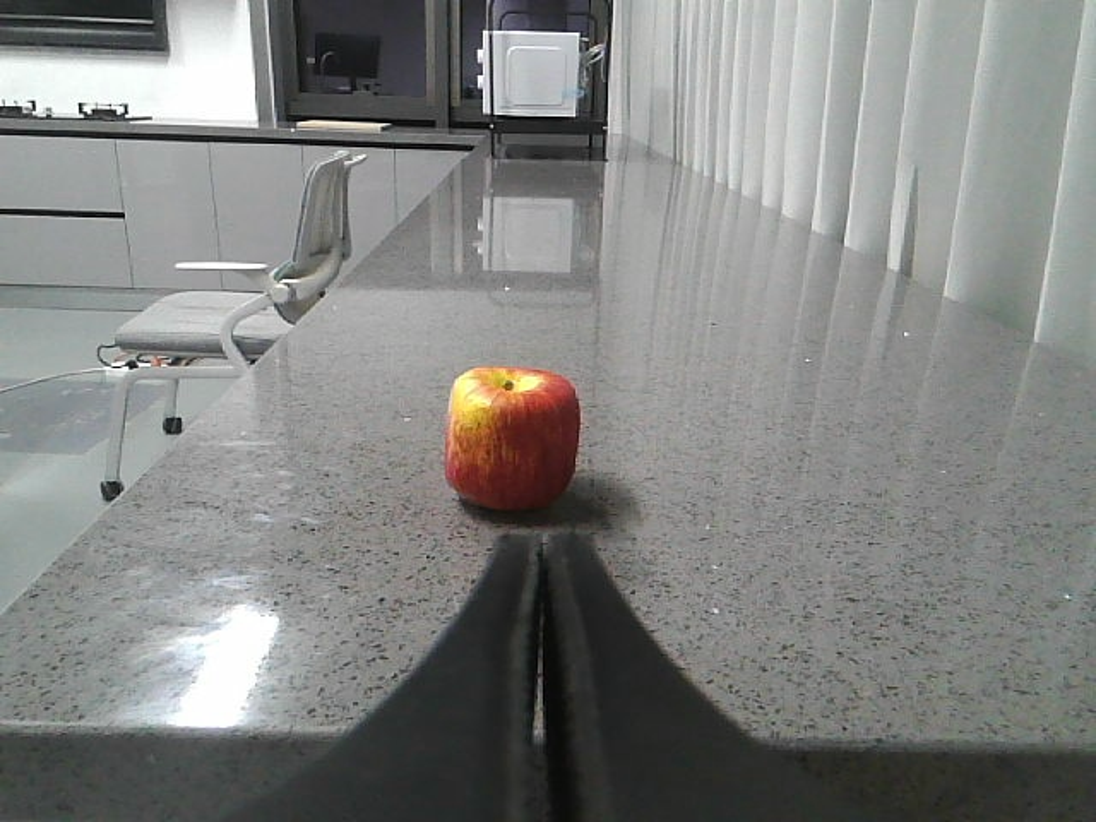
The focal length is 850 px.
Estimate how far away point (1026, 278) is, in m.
0.83
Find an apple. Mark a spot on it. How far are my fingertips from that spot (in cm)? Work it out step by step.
Where the fingertips would meet: at (548, 593), depth: about 12.0 cm
Apple: at (511, 428), depth: about 39.6 cm
Ahead = object depth - fingertip depth = 39.6 - 12.0 = 27.6 cm
Right of the fingertips: about -1.7 cm
Down from the fingertips: about -0.8 cm
Distance = sqrt(ahead^2 + right^2 + down^2) = sqrt(27.6^2 + (-1.7)^2 + (-0.8)^2) = 27.7 cm
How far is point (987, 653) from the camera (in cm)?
33.0
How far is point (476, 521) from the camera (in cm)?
41.3
